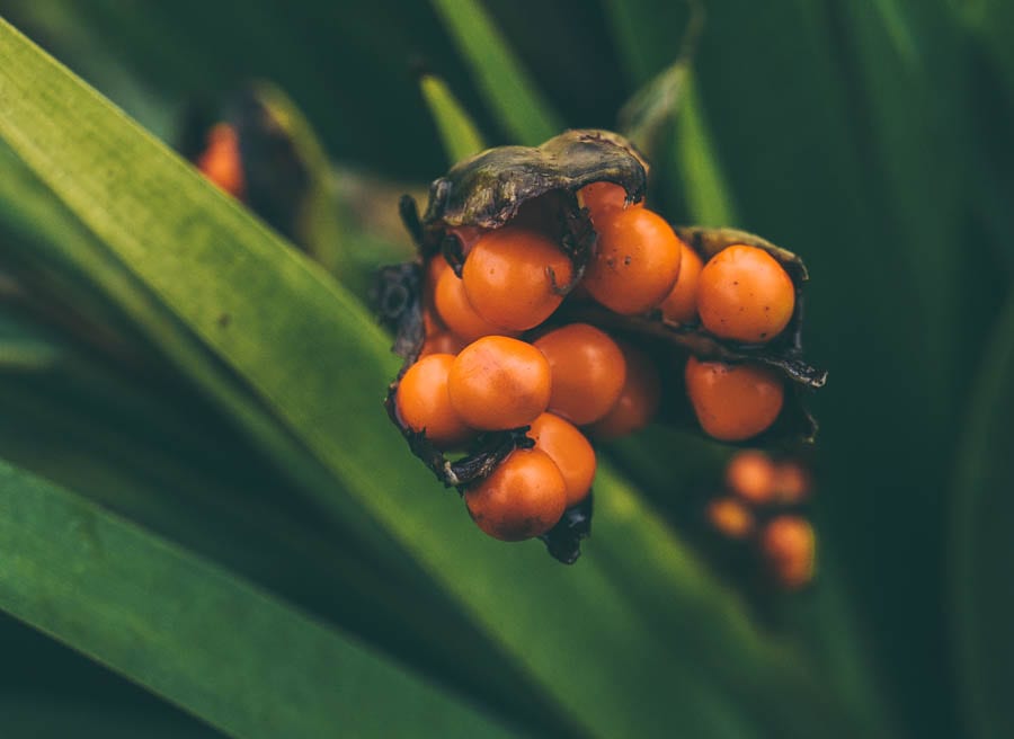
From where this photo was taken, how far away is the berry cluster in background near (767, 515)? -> 17.6 centimetres
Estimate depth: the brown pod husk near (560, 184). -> 10.3 centimetres
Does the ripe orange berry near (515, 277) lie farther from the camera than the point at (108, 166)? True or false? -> false
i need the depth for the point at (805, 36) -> 16.9 centimetres
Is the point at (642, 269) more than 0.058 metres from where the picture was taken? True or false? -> true
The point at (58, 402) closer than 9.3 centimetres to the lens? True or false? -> false
